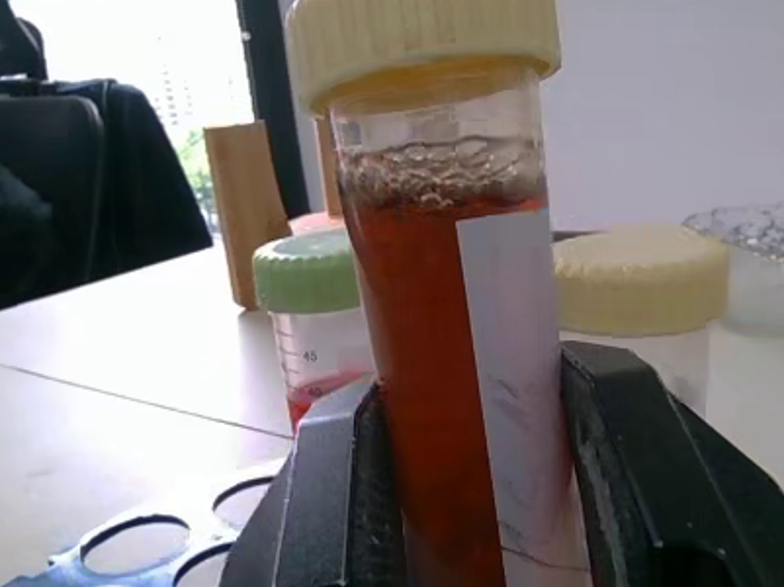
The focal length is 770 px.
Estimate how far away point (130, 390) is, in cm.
42.9
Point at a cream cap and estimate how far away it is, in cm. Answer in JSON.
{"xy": [421, 8], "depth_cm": 7.6}
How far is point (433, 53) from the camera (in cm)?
7.6
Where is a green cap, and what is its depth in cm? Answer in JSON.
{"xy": [304, 272], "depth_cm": 16.3}
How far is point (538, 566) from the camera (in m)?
0.091
